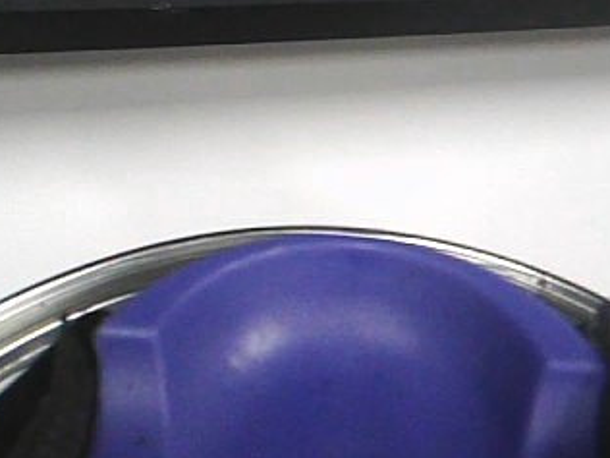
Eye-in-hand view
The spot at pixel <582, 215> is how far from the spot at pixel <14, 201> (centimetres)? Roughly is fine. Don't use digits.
thirty-one centimetres
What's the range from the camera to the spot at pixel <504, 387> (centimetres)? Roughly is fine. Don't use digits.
ten centimetres
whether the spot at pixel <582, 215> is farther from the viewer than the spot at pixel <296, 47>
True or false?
true
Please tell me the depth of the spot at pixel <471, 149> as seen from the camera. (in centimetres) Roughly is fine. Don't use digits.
forty-nine centimetres
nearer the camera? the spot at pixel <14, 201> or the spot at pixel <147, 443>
the spot at pixel <147, 443>
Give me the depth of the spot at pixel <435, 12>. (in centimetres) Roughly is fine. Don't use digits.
thirty-eight centimetres
